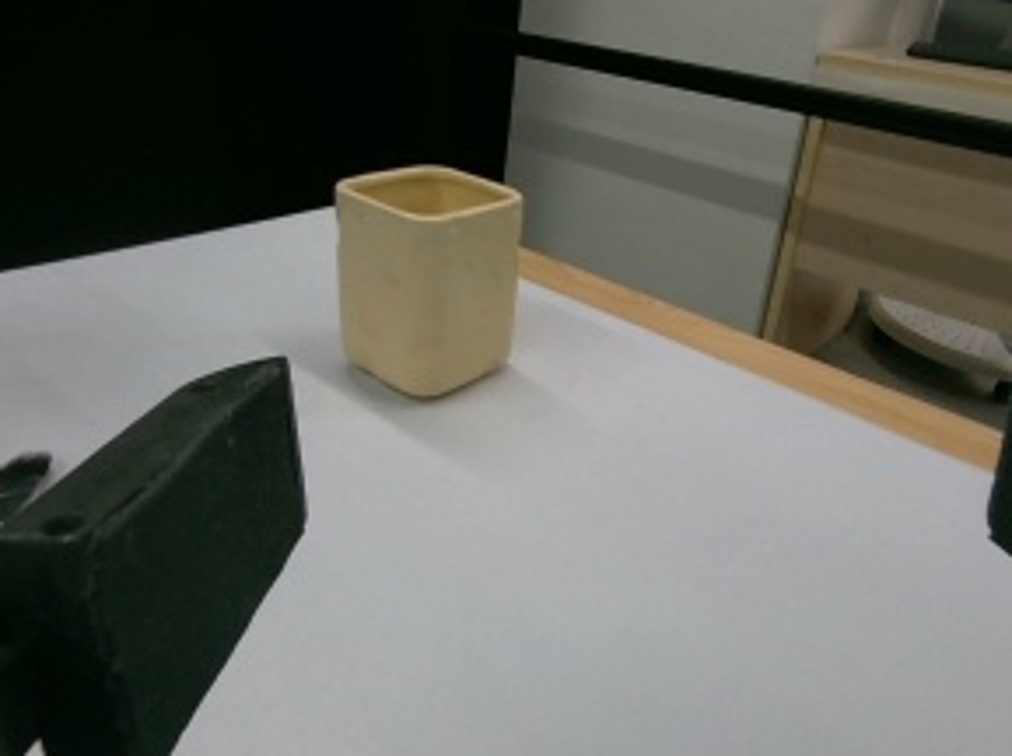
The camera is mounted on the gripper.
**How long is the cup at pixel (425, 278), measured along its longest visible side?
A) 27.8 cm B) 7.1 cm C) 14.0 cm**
C

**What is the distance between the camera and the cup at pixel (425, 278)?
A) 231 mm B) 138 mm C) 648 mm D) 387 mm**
D

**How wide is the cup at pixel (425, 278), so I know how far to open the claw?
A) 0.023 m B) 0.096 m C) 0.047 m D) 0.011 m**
B

